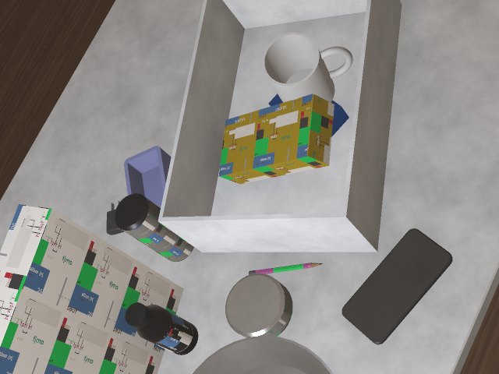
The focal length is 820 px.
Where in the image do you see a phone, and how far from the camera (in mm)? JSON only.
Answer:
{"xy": [396, 286], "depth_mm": 1010}

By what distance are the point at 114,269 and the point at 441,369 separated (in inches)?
16.19

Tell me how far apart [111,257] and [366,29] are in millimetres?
432

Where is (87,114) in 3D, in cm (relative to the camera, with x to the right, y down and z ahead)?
(-27.3, -12.3, 138.3)

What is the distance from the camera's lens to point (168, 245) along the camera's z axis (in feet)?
3.702

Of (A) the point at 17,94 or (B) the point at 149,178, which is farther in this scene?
(A) the point at 17,94

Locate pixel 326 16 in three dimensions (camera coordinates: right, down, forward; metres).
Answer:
(0.116, -0.257, 1.238)

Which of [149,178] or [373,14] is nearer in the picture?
[373,14]

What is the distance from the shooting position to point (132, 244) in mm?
1228

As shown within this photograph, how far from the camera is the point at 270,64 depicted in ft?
3.546

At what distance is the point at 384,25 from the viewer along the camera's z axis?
1.113 metres

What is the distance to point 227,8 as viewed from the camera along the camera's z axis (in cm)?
125.1

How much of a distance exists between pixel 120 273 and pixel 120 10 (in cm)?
60.2

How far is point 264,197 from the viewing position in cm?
115.5

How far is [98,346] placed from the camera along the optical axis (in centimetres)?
100.5

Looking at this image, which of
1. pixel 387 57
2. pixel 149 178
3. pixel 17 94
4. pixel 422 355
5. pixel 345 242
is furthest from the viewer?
pixel 17 94

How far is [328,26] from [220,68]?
0.175m

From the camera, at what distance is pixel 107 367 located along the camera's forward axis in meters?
1.024

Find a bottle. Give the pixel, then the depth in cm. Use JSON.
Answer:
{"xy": [162, 328], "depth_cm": 104.0}
